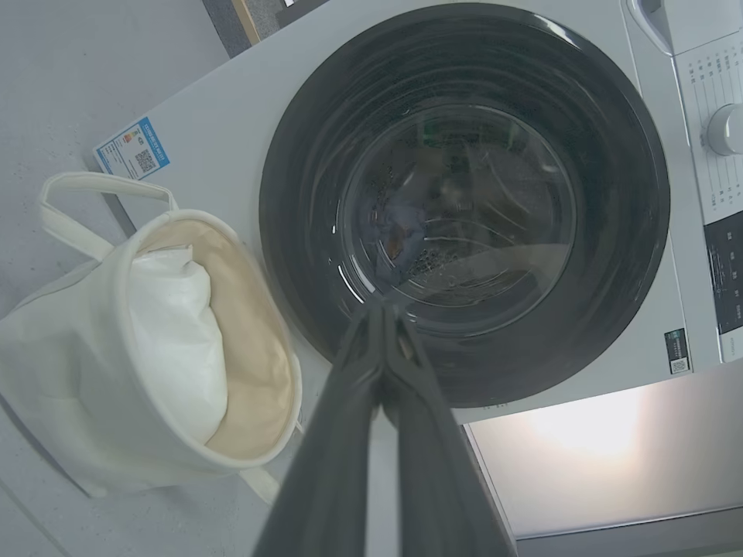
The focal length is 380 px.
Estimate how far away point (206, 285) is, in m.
0.56
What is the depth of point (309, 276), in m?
0.51
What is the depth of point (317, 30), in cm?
44.6
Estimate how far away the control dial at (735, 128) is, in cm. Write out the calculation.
Physical span ≈ 5.2 cm
Endpoints: (733, 103), (738, 154)
Span in the image = √((738 − 733)² + (154 − 103)²) = 51 px
Distance = focal length × physical span / span in the image = 380 × 5.2 / 51 = 38.7 cm
